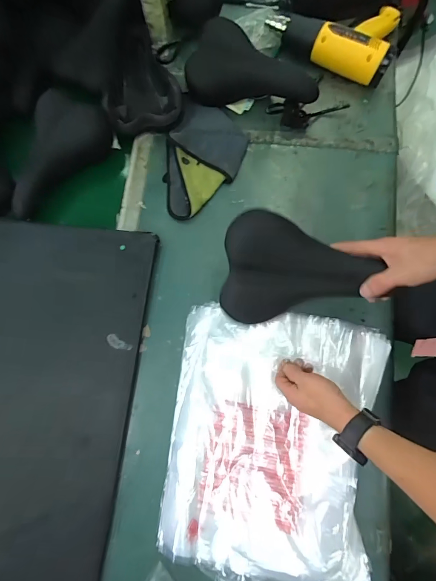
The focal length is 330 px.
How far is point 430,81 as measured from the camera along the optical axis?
42.02 inches

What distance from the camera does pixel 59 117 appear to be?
61.4 centimetres

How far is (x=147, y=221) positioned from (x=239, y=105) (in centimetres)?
31.2

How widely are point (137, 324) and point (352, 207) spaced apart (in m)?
0.470

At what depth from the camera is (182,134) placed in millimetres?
651

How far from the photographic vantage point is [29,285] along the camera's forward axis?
0.598 metres

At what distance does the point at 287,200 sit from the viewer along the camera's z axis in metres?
0.652

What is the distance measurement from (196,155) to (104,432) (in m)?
0.547

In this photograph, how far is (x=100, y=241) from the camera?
0.614 m

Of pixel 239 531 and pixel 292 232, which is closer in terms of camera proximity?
pixel 292 232

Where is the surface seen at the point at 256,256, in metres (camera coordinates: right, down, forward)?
(0.050, -0.045, 0.443)

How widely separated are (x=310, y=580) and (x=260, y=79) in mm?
864

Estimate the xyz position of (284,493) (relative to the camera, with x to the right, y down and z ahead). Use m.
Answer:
(0.105, 0.328, 0.530)

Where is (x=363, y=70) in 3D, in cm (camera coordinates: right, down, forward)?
(29.0, -44.1, 67.2)

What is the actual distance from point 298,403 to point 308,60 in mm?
700

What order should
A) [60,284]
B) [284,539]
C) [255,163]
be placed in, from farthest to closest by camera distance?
1. [255,163]
2. [60,284]
3. [284,539]

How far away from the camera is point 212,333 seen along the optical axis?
1.937ft

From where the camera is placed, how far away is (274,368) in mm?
575

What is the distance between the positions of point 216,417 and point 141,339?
194 mm

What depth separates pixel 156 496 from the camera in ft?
1.837

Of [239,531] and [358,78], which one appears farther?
[358,78]

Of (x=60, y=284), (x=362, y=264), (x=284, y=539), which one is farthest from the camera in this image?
(x=60, y=284)

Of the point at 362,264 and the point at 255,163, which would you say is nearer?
the point at 362,264
